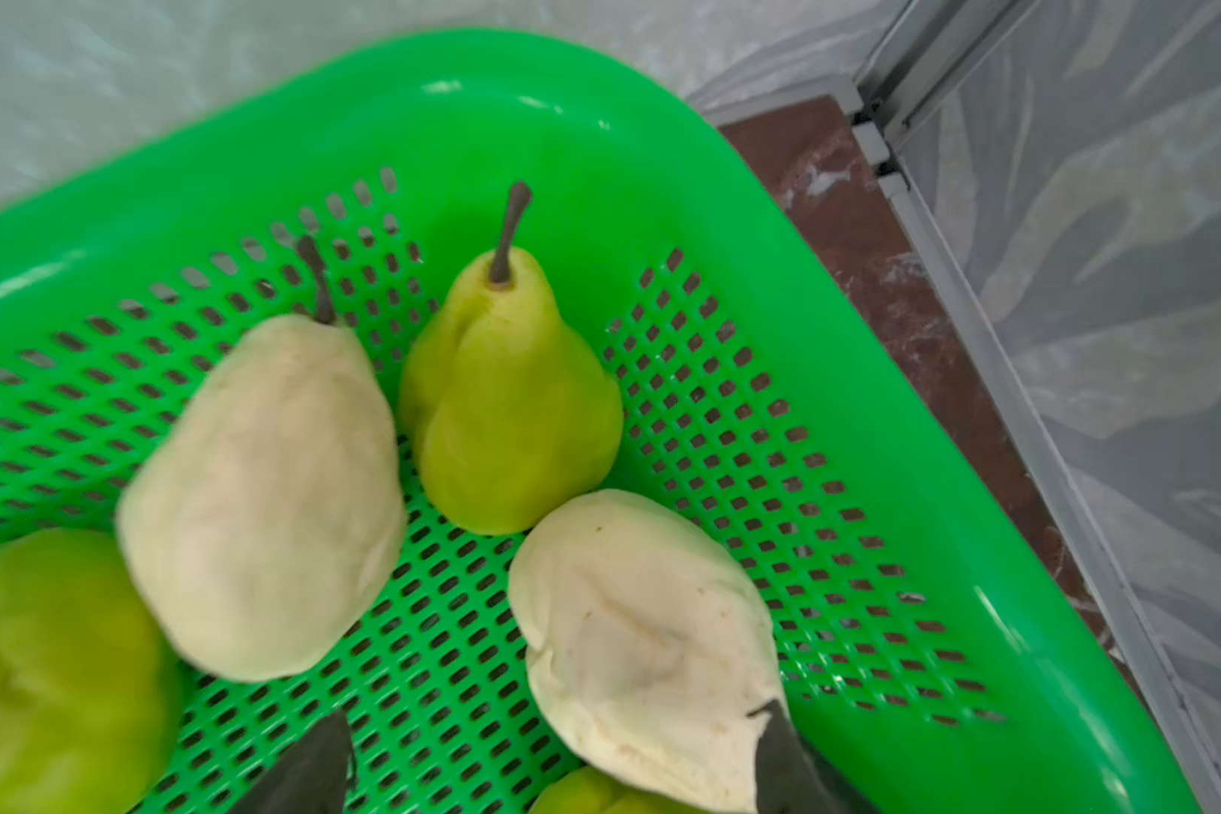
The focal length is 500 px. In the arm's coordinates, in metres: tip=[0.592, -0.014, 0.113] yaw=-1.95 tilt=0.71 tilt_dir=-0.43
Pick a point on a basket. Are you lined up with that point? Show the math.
Basket: pixel (38, 338)
Spot straight below the gripper: (543, 694)
Error right in the image ≈ -0.111 m
Error up in the image ≈ 0.073 m
Image right, in the arm's axes = (cos(yaw), sin(yaw)) = (cos(-1.95), sin(-1.95)) = (-0.370, -0.929)
Image up, in the arm's axes = (-sin(yaw), cos(yaw)) = (0.929, -0.370)
Move = error right * image right + error up * image up = -0.111 * (-0.370, -0.929) + 0.073 * (0.929, -0.370) = (0.109, 0.076) m
New position = tip + move = (0.592, -0.014) + (0.109, 0.076) = (0.701, 0.062) m
Distance to move = sqrt(0.109^2 + 0.076^2) = 0.133 m
Lined up (within 0.02 m)? 0.133 >= 0.02, so no
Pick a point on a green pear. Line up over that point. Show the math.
Green pear: pixel (512, 409)
Spot straight below the gripper: (543, 694)
Error right in the image ≈ -0.010 m
Error up in the image ≈ 0.067 m
Image right, in the arm's axes = (cos(yaw), sin(yaw)) = (cos(-1.95), sin(-1.95)) = (-0.370, -0.929)
Image up, in the arm's axes = (-sin(yaw), cos(yaw)) = (0.929, -0.370)
Move = error right * image right + error up * image up = -0.010 * (-0.370, -0.929) + 0.067 * (0.929, -0.370) = (0.066, -0.015) m
New position = tip + move = (0.592, -0.014) + (0.066, -0.015) = (0.658, -0.029) m
Distance to move = sqrt(0.066^2 + (-0.015)^2) = 0.068 m
Lined up to begin with (within 0.02 m)? 0.068 >= 0.02, so no
